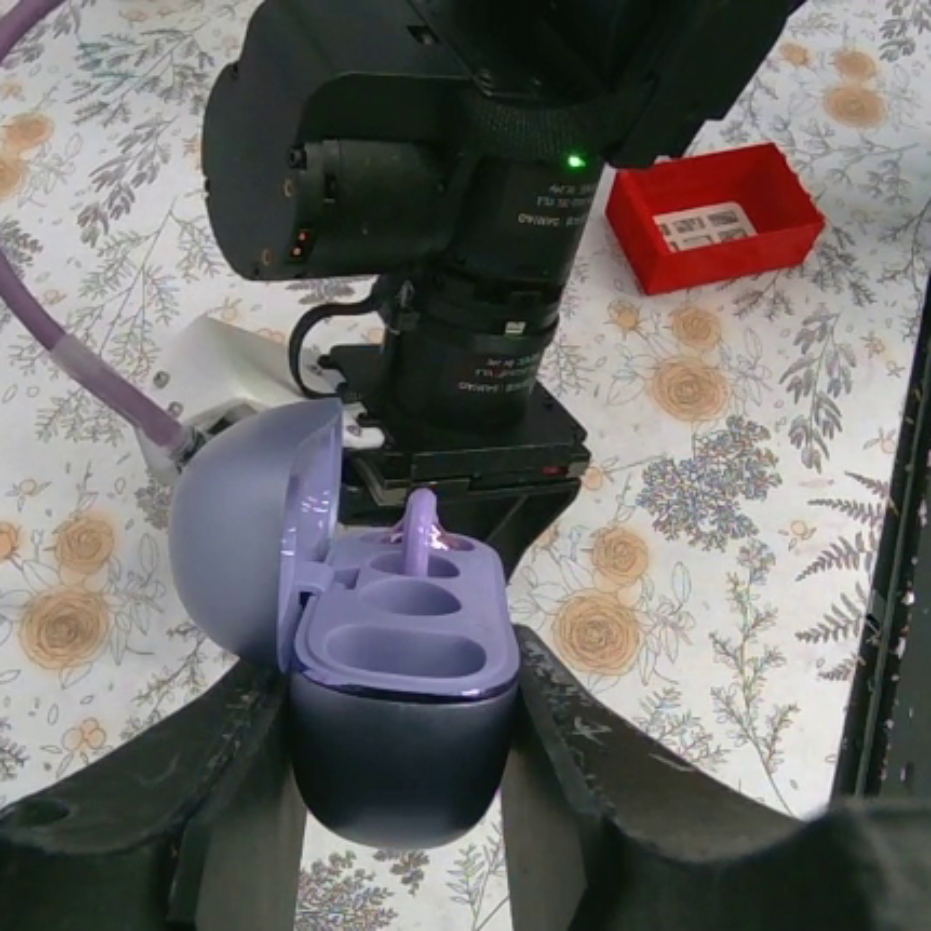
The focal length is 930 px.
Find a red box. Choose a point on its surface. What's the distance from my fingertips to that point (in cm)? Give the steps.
Where the fingertips would meet: at (403, 645), depth ≈ 14.9 cm
Red box: at (746, 178), depth ≈ 53.2 cm
Forward = object depth - fingertip depth = 53.2 - 14.9 = 38.3 cm
Right of the fingertips ≈ 19.2 cm
Down from the fingertips ≈ -22.0 cm
Total distance = √(forward² + right² + down²) = √(38.3² + 19.2² + (-22.0)²) = 48.2 cm
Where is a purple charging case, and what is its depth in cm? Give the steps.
Location: (363, 610)
Opposite edges: (243, 422), (483, 812)
Size in pixels = √((483 - 243)² + (812 - 422)²) = 458 px
True size ≈ 5.6 cm
Depth = focal length × true size / size in pixels = 930 × 5.6 / 458 = 11.4 cm
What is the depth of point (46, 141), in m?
0.548
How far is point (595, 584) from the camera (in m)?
0.430
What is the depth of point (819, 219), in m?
0.500
